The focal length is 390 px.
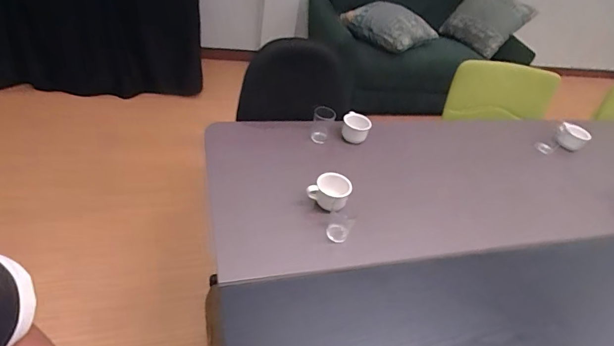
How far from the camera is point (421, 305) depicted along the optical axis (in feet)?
2.797

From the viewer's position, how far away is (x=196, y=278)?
65.01 inches

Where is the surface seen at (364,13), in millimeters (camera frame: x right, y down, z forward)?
(405, -1128, 2730)

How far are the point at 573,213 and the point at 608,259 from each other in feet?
0.609

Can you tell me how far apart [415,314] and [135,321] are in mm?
1139

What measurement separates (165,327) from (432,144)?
46.96 inches

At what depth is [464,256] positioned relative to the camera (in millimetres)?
978

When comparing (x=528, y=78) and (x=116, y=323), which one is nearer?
(x=116, y=323)

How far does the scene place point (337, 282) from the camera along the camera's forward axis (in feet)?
2.833

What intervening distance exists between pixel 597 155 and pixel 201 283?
166.5 cm

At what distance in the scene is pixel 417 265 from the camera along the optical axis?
933 millimetres

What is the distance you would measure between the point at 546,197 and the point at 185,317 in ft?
4.481

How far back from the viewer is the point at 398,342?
2.567 feet

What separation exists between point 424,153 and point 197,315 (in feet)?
3.468

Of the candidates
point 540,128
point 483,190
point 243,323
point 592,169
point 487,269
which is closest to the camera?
point 243,323

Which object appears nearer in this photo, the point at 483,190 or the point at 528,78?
the point at 483,190

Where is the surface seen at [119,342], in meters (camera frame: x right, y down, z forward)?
(-0.687, 0.620, 1.413)

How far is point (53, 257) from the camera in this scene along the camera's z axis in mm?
1621

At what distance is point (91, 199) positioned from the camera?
180.5 centimetres

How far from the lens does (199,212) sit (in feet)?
5.937

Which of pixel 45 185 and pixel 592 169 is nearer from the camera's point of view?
pixel 592 169

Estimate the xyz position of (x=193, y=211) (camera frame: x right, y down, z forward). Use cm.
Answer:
(-53.7, 18.4, 182.2)

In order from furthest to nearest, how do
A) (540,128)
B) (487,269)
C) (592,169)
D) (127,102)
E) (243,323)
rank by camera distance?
(127,102) → (540,128) → (592,169) → (487,269) → (243,323)
